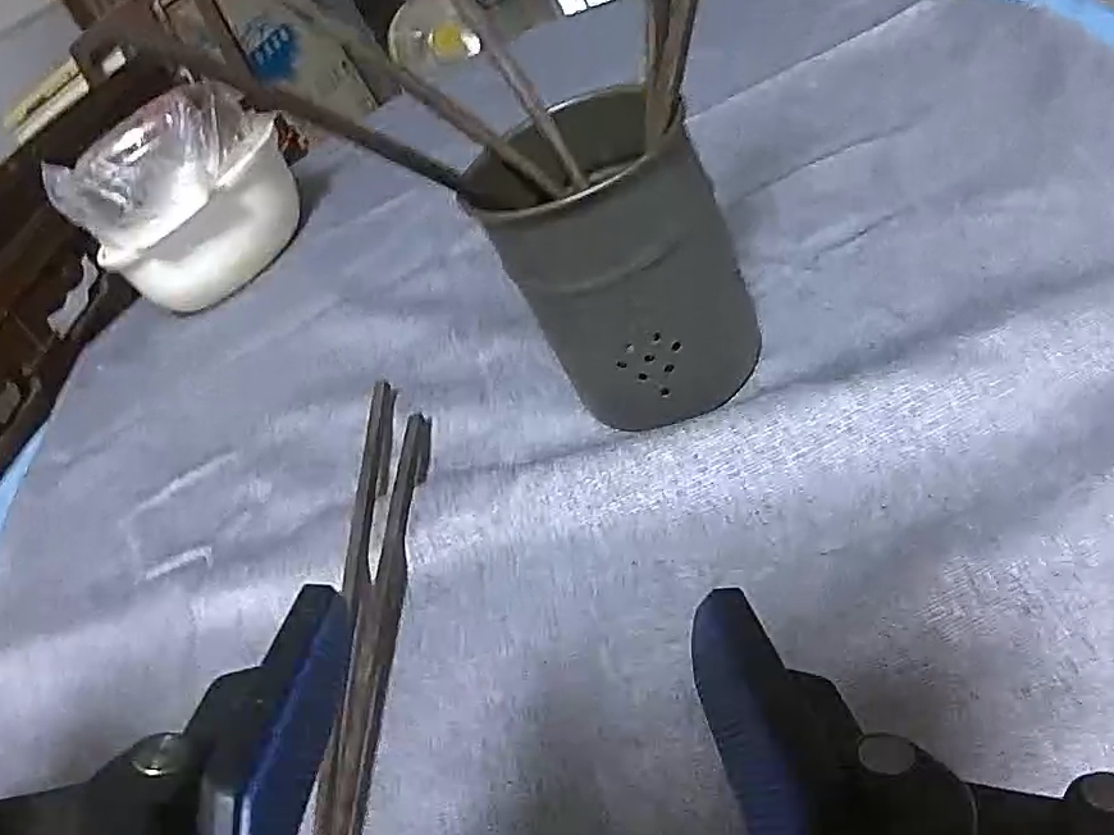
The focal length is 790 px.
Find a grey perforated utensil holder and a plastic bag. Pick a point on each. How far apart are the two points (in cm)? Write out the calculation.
Grey perforated utensil holder: pixel (629, 273), depth ~ 23.1 cm
Plastic bag: pixel (160, 163), depth ~ 50.6 cm
Offset in the image plane ~ 31.2 cm
Depth offset = 50.6 - 23.1 = 27.5 cm
Straight-line distance = sqrt(offset in the image plane**2 + depth offset**2) = sqrt(31.2**2 + 27.5**2) = 41.6 cm
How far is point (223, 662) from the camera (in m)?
0.285
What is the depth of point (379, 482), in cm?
32.3
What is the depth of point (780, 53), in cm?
45.2
